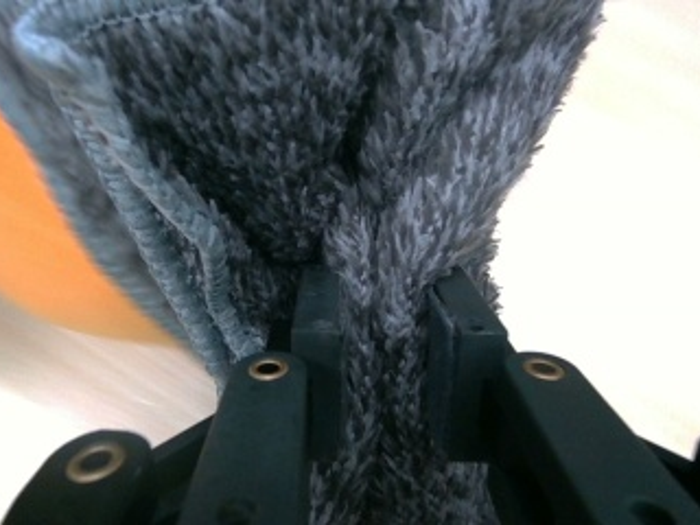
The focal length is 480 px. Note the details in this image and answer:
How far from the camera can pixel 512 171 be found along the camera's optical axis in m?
0.086

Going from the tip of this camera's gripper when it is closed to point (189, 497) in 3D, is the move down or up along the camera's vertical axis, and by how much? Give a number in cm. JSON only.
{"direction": "down", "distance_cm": 1.7}

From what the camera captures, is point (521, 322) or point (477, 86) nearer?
point (477, 86)

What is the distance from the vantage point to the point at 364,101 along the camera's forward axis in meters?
0.079

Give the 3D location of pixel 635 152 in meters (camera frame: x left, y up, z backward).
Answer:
(-0.139, 0.054, -0.233)

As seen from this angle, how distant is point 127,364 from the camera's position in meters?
0.178

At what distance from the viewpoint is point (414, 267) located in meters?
0.085

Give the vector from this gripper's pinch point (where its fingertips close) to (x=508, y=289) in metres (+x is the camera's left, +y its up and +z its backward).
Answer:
(-0.061, -0.005, -0.089)

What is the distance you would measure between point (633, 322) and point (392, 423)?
0.524ft

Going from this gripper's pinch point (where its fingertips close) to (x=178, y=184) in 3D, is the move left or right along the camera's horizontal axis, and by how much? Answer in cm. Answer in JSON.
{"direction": "left", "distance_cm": 3.3}

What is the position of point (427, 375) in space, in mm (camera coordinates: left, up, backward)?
(-14, -21, -87)

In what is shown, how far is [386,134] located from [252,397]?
1.85 inches

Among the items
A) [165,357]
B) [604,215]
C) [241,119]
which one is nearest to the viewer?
[241,119]

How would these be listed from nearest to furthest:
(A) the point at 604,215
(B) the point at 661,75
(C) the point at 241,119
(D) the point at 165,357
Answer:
(C) the point at 241,119 < (D) the point at 165,357 < (A) the point at 604,215 < (B) the point at 661,75

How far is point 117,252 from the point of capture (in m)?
0.088

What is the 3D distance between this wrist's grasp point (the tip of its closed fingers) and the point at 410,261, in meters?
0.029

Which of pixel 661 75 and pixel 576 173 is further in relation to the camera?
pixel 661 75

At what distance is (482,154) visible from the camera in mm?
81

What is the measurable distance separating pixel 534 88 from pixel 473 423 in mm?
56

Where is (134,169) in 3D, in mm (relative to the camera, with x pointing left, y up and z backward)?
(32, 14, -69)

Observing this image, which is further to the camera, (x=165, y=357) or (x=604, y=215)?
(x=604, y=215)

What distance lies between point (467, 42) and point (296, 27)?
2.6 centimetres

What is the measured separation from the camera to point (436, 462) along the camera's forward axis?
0.089 metres

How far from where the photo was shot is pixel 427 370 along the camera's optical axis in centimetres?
8.7

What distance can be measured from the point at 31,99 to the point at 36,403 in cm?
14.3

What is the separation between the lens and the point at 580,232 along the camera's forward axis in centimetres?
21.5

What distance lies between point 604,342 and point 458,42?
16.8 cm
